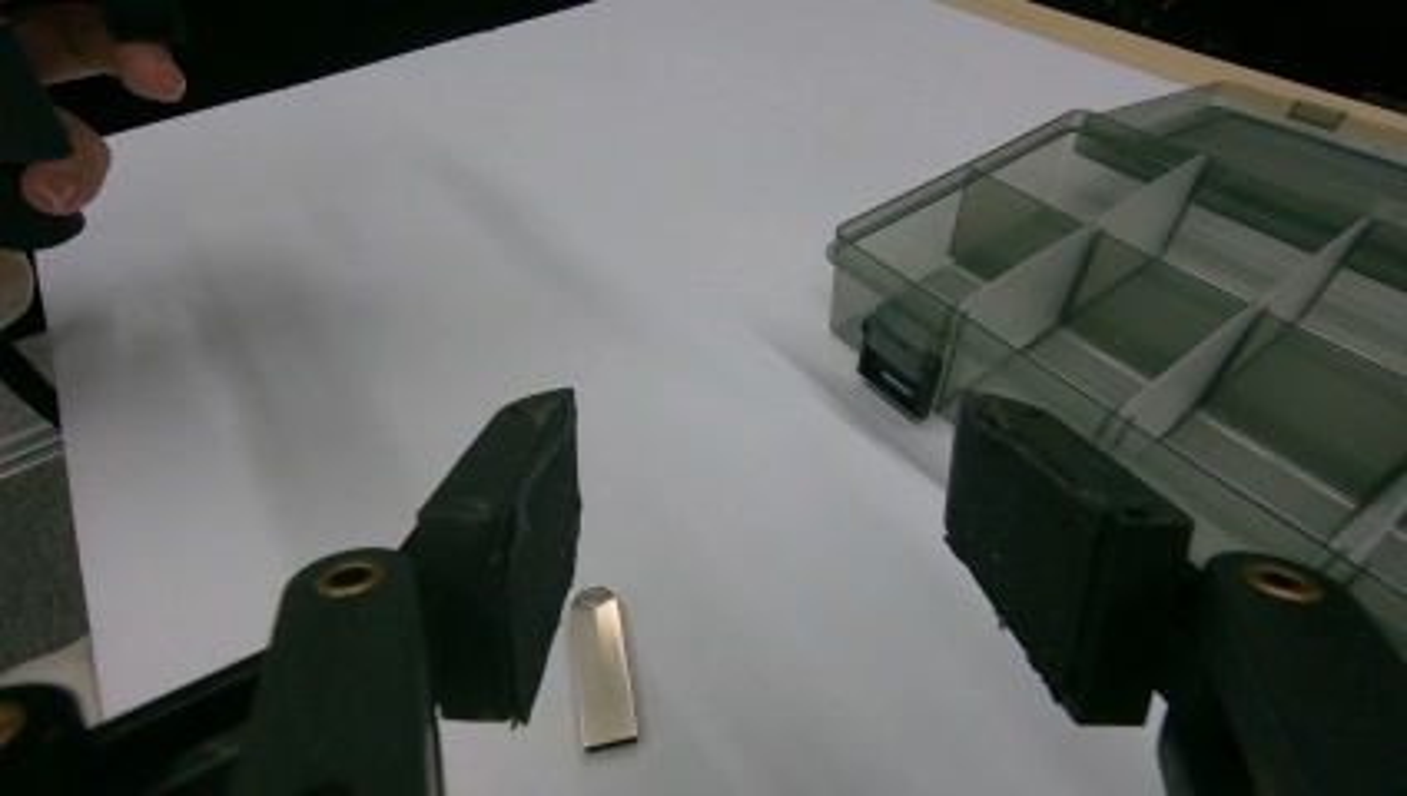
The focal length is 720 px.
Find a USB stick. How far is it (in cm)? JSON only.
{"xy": [602, 668], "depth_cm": 17.3}
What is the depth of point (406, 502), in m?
0.209
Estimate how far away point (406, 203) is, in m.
0.321
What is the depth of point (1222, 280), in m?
0.260
